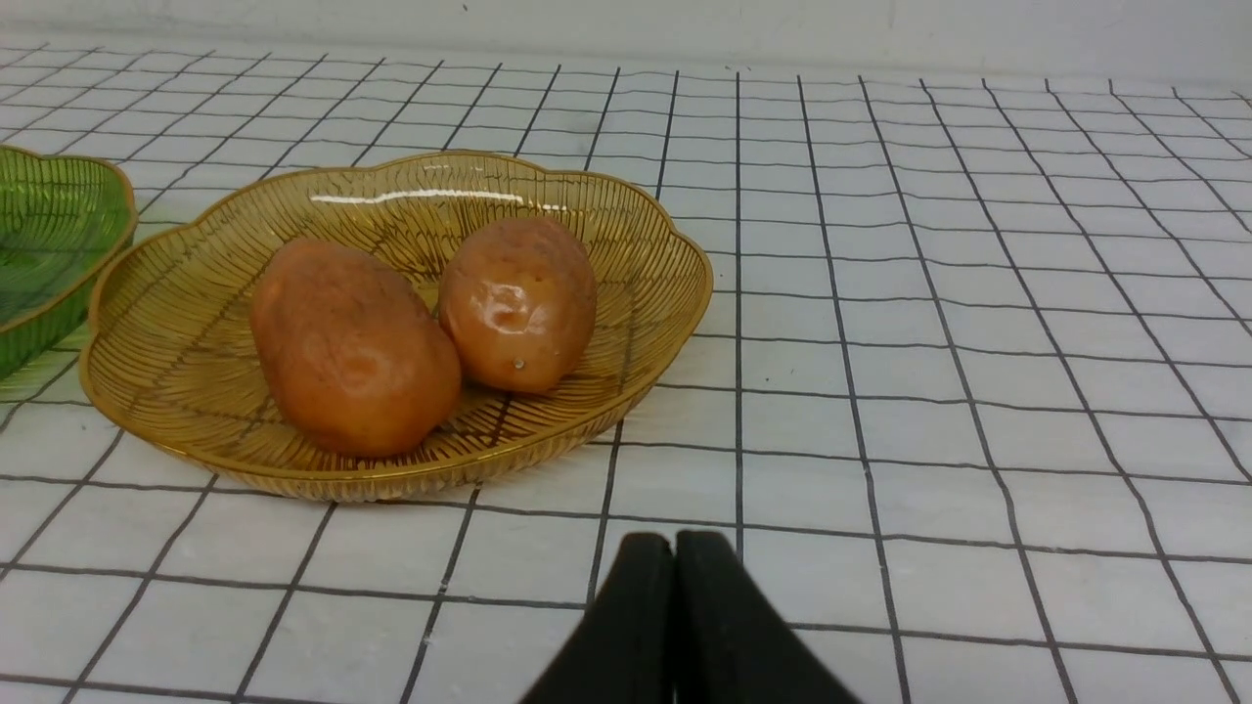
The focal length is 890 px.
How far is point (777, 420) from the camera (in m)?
0.363
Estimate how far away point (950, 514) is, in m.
0.323
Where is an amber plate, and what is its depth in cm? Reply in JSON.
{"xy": [647, 214], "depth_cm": 43.3}
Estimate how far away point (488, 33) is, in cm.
73.7
